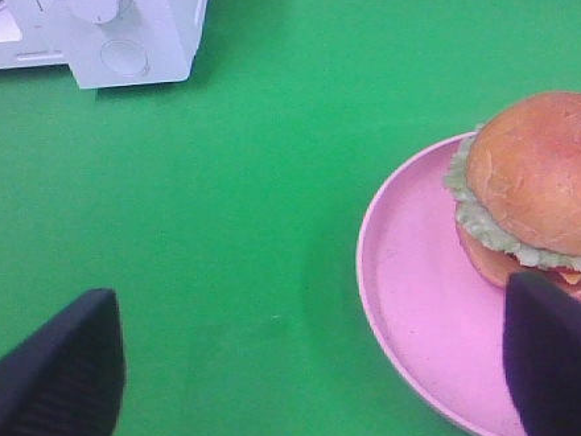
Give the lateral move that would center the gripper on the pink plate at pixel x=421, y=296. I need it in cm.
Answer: 7.6 cm to the right
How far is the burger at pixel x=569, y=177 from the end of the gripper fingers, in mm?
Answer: About 251 mm
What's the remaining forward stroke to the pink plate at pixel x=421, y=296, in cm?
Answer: About 23.8 cm
